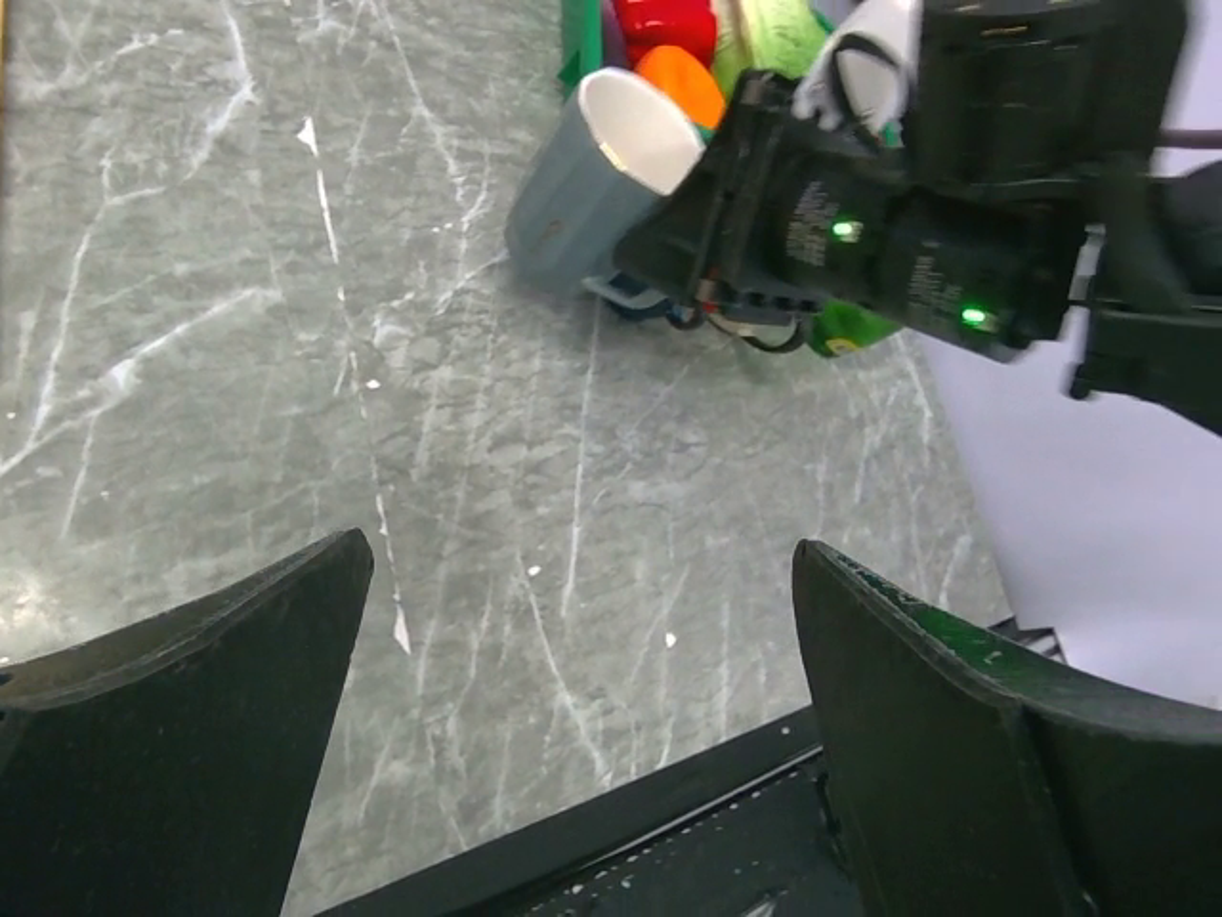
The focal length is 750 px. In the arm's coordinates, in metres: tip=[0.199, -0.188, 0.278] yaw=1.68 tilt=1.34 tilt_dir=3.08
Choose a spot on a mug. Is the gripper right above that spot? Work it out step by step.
Mug: at (600, 161)
Going straight down, the gripper lands at: (273, 680)
Gap right in the picture ≈ 0.073 m
Gap up in the picture ≈ 0.231 m
Picture right, in the arm's axes = (cos(yaw), sin(yaw)) = (cos(1.68), sin(1.68)) = (-0.109, 0.994)
Picture up, in the arm's axes = (-sin(yaw), cos(yaw)) = (-0.994, -0.109)
Move = gap right × picture right + gap up × picture up = 0.073 × (-0.109, 0.994) + 0.231 × (-0.994, -0.109) = (-0.238, 0.047) m
Target = tip + move = (0.199, -0.188) + (-0.238, 0.047) = (-0.039, -0.141) m
Length of the move = √((-0.238)² + 0.047²) = 0.243 m
Lined up (within 0.02 m)? 0.243 ≥ 0.02, so no
